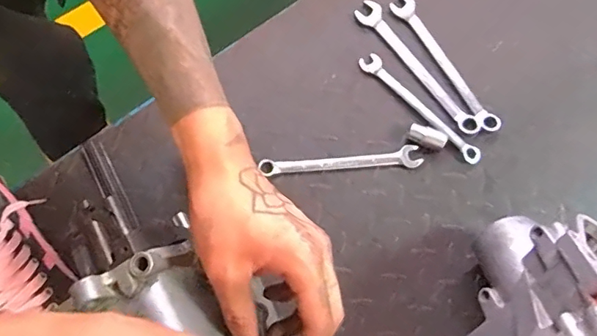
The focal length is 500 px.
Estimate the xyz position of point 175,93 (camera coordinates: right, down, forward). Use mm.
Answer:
(-78, -47, 314)

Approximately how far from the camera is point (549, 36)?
60.8 centimetres

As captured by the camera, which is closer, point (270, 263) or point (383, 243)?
point (270, 263)

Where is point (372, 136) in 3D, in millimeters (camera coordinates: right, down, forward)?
(81, -35, 554)

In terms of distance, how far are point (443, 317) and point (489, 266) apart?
0.07m

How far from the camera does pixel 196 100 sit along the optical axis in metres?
0.31

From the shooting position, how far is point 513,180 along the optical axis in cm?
55.4

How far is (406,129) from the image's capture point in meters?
0.55

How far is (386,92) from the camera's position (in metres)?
0.57

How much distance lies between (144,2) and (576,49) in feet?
1.72

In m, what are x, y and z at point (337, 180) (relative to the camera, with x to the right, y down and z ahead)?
(0.042, 0.013, 0.540)

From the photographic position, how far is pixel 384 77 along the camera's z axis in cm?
57.5

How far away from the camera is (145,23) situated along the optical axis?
30.9cm

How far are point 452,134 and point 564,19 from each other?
0.22 meters

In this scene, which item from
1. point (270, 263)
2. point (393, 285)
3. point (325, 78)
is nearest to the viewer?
point (270, 263)

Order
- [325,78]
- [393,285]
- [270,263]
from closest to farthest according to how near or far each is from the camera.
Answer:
[270,263] → [393,285] → [325,78]

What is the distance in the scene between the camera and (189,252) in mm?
347

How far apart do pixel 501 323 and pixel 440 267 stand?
92mm

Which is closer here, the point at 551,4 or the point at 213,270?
the point at 213,270

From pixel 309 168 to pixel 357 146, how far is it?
2.31 inches

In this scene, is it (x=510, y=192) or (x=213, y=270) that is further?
(x=510, y=192)

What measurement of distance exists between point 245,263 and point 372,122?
11.76 inches

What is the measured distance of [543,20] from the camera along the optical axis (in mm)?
613
